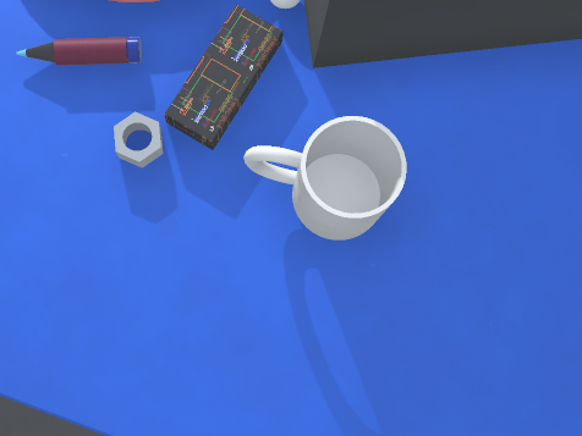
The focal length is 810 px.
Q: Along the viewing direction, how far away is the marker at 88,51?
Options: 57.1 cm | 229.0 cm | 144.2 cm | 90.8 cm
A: 57.1 cm
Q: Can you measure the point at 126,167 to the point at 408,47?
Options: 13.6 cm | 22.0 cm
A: 22.0 cm
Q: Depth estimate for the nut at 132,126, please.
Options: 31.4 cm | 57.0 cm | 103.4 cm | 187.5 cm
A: 57.0 cm
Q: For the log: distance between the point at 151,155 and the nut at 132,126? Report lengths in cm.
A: 2.6 cm
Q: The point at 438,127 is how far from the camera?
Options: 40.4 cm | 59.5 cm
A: 59.5 cm
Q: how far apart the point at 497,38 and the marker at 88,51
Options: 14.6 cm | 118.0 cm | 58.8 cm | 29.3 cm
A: 29.3 cm
